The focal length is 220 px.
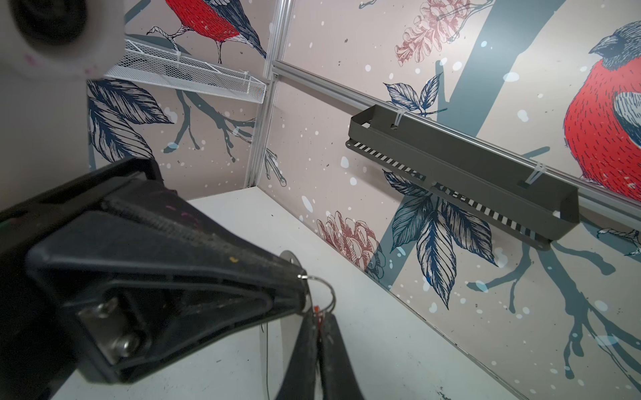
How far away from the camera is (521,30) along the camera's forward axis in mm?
434

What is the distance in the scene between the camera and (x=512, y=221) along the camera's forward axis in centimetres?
38.7

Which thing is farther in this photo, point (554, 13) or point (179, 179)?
point (179, 179)

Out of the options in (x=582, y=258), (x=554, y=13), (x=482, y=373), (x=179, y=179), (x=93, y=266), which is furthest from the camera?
(x=179, y=179)

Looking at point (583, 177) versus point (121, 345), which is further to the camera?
point (583, 177)

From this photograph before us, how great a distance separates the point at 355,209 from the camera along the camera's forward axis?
2.318 feet

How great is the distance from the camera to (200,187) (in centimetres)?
78.4

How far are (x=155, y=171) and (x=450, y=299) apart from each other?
0.69 metres

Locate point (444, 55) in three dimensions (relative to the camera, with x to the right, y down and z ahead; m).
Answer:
(0.284, -0.300, 0.511)

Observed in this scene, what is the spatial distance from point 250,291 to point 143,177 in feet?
0.29

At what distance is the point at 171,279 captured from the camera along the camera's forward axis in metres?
0.08

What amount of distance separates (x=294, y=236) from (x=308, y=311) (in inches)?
24.65

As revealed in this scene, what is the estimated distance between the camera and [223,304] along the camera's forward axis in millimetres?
96

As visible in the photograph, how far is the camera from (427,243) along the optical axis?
60.1 cm

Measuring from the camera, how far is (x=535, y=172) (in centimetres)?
40.7

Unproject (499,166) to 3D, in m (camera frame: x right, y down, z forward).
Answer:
(0.352, -0.055, 0.441)
